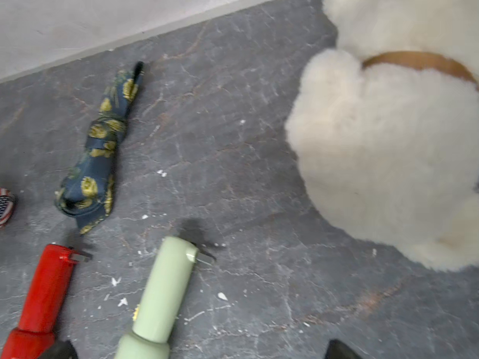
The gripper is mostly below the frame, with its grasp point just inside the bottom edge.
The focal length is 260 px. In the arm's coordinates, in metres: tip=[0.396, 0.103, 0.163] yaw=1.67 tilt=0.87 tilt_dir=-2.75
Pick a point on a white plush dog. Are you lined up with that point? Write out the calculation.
White plush dog: at (388, 128)
Going straight down, the gripper lands at: (260, 328)
Error right in the image ~ 0.090 m
Error up in the image ~ 0.101 m
Image right, in the arm's axes = (cos(yaw), sin(yaw)) = (cos(1.67), sin(1.67)) = (-0.099, 0.995)
Image up, in the arm's axes = (-sin(yaw), cos(yaw)) = (-0.995, -0.099)
Move = error right * image right + error up * image up = 0.090 * (-0.099, 0.995) + 0.101 * (-0.995, -0.099) = (-0.109, 0.080) m
Target = tip + move = (0.396, 0.103) + (-0.109, 0.080) = (0.287, 0.183) m
Distance to move = sqrt((-0.109)**2 + 0.080**2) = 0.135 m
Lined up (within 0.02 m)? 0.135 >= 0.02, so no
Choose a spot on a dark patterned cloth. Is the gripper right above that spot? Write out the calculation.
Dark patterned cloth: at (85, 193)
Going straight down, the gripper lands at: (260, 328)
Error right in the image ~ -0.184 m
Error up in the image ~ 0.129 m
Image right, in the arm's axes = (cos(yaw), sin(yaw)) = (cos(1.67), sin(1.67)) = (-0.099, 0.995)
Image up, in the arm's axes = (-sin(yaw), cos(yaw)) = (-0.995, -0.099)
Move = error right * image right + error up * image up = -0.184 * (-0.099, 0.995) + 0.129 * (-0.995, -0.099) = (-0.110, -0.196) m
Target = tip + move = (0.396, 0.103) + (-0.110, -0.196) = (0.286, -0.093) m
Distance to move = sqrt((-0.110)**2 + (-0.196)**2) = 0.225 m
Lined up (within 0.02 m)? 0.225 >= 0.02, so no
